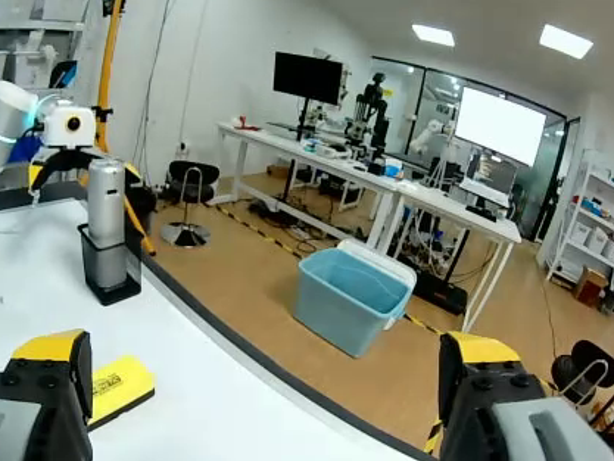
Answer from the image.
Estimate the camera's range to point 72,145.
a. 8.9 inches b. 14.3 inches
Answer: b
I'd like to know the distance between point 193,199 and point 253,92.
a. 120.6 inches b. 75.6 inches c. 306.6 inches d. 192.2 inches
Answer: b
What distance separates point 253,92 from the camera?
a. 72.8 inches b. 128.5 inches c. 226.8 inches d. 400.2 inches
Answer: b
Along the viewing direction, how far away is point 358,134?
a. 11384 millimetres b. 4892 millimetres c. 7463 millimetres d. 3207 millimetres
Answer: d
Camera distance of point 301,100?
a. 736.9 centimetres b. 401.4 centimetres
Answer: b
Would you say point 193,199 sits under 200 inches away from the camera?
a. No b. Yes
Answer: b
